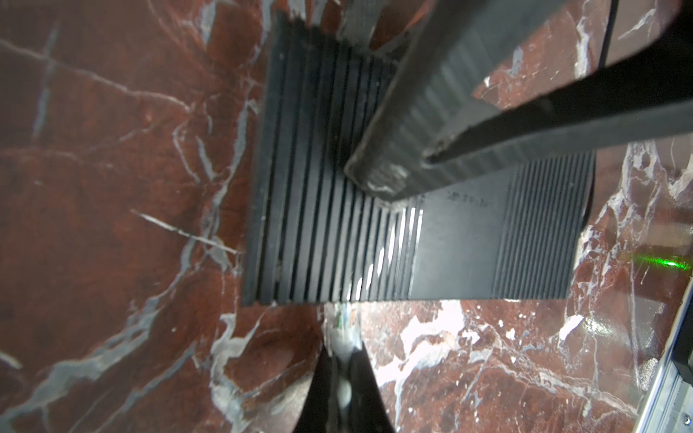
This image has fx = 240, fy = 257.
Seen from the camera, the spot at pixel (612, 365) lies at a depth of 19.0 cm.
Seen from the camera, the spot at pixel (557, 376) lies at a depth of 16.2 cm.
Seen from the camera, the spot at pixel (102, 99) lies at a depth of 6.7 cm.
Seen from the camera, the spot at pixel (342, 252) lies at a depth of 6.3 cm.
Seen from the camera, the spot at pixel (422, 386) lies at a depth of 11.8 cm.
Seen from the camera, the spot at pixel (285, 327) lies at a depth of 9.1 cm.
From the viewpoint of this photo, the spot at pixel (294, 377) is 9.3 cm away.
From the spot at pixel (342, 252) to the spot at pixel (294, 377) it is 6.1 cm.
